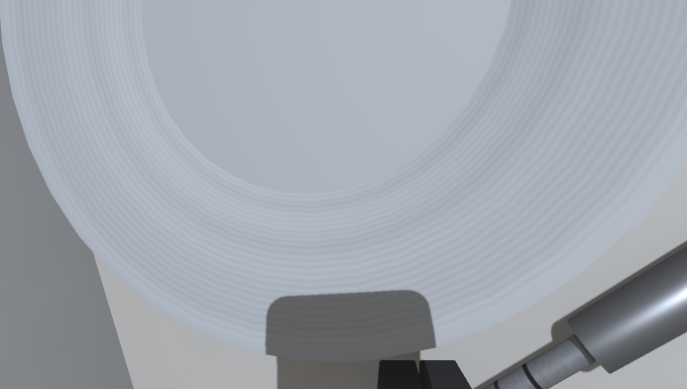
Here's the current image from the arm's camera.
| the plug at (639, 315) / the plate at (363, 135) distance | 7 cm |
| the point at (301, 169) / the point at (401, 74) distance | 3 cm |
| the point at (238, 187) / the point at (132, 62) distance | 5 cm |
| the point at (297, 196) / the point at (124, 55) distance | 7 cm |
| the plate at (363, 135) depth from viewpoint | 11 cm |
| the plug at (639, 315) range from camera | 8 cm |
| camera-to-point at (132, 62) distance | 13 cm |
